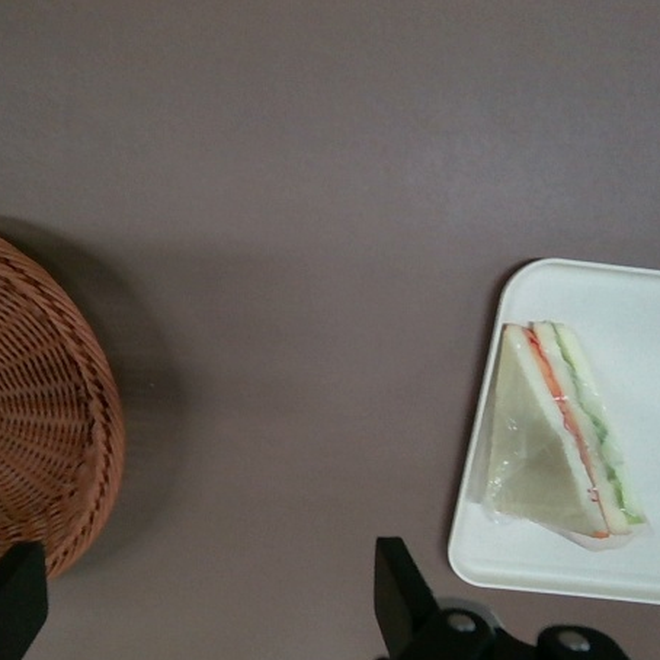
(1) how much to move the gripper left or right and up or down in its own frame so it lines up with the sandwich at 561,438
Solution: right 19.1 cm; down 3.4 cm
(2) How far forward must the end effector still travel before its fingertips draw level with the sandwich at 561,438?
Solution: 19.8 cm
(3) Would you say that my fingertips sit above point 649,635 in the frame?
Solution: yes
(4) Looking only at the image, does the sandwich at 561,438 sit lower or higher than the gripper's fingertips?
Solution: higher
